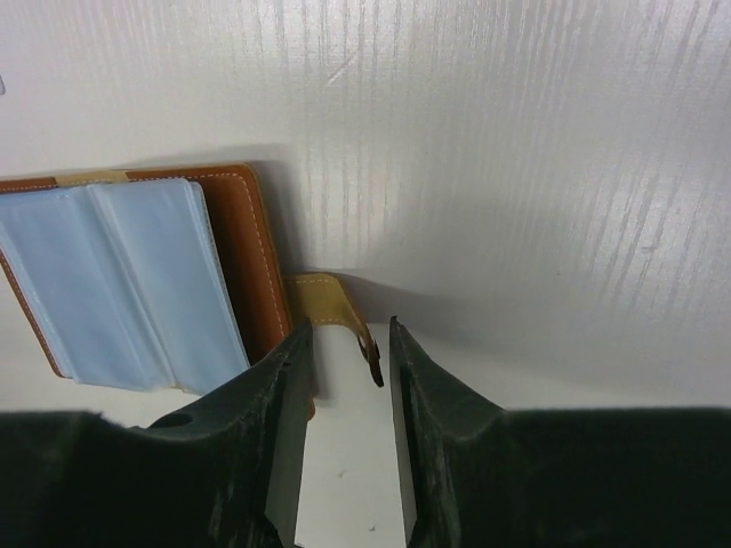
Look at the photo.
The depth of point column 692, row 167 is 110 mm.
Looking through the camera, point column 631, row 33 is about 103 mm away.
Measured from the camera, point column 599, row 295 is 131 mm away.
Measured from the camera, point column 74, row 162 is 176 mm away.
